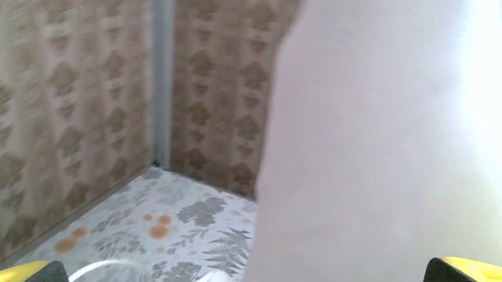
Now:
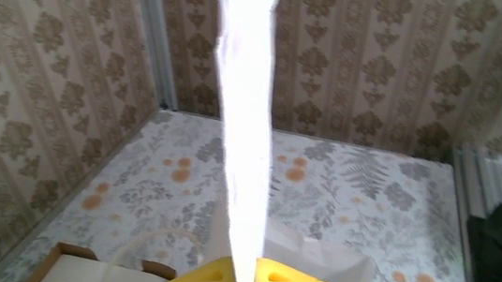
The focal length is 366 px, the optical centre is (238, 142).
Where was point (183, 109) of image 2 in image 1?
[173, 169]
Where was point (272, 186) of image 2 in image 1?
[245, 257]
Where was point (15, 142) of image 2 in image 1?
[5, 175]
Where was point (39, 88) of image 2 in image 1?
[41, 128]
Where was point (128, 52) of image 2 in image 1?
[131, 109]
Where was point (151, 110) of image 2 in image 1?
[142, 165]
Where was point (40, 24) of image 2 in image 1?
[55, 73]
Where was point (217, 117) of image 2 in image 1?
[205, 182]
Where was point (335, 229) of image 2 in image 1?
out of view
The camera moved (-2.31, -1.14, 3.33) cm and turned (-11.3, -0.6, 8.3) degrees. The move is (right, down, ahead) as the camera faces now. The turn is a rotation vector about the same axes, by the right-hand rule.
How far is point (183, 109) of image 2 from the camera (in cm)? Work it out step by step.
Match in image 1: (173, 169)
Lens distortion: small
Without the rotation = (173, 169) rotated by (11.3, 0.6, -8.3) degrees = (176, 106)
Parallax in x = 176 − 183 = -7 px, too small to triangulate
Depth by eye ≈ 105.1 cm
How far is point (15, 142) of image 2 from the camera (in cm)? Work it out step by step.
Match in image 1: (5, 175)
Lens distortion: small
Without the rotation = (5, 175) rotated by (11.3, 0.6, -8.3) degrees = (14, 136)
Parallax in y = 136 − 142 = -6 px, too small to triangulate
Depth by eye ≈ 62.0 cm
